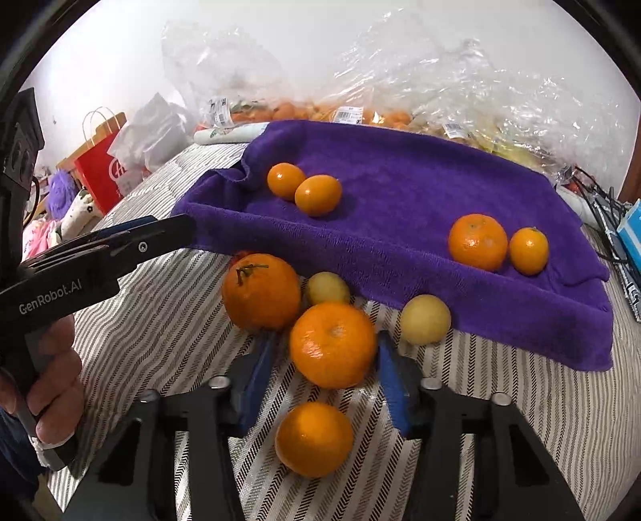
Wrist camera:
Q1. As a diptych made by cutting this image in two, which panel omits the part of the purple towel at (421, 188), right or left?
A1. Left

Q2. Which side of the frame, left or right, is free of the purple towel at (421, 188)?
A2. Left

